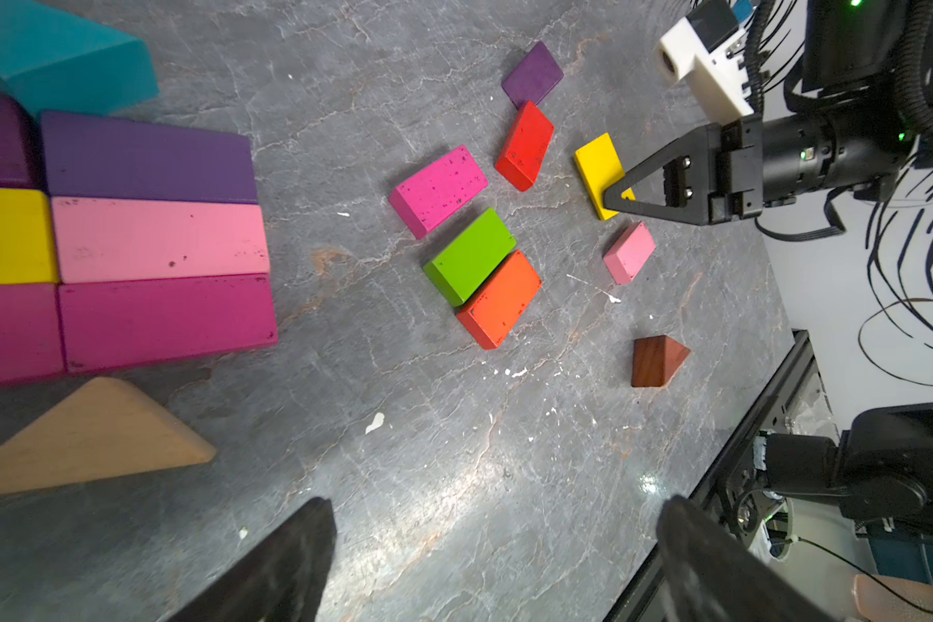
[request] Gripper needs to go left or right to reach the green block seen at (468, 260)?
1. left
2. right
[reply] 1. left
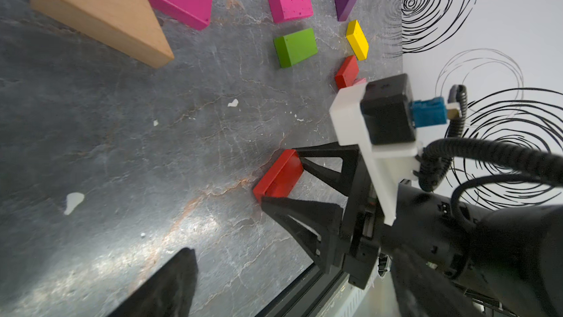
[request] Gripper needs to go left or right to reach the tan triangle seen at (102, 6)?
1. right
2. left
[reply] 2. left
